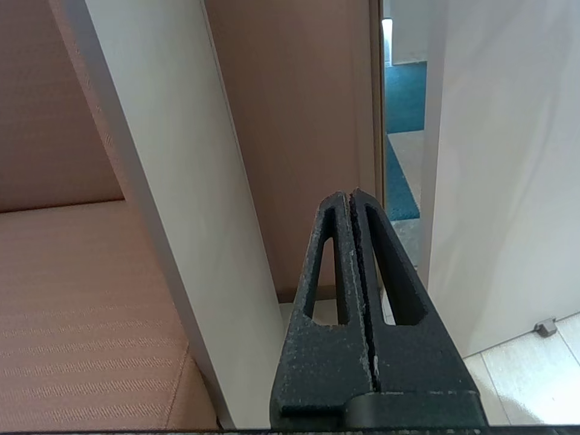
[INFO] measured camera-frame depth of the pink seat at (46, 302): 587 mm
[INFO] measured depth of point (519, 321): 855 mm
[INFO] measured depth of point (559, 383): 791 mm
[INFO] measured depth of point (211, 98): 647 mm
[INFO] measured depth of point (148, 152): 406 mm
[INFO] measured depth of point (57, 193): 818 mm
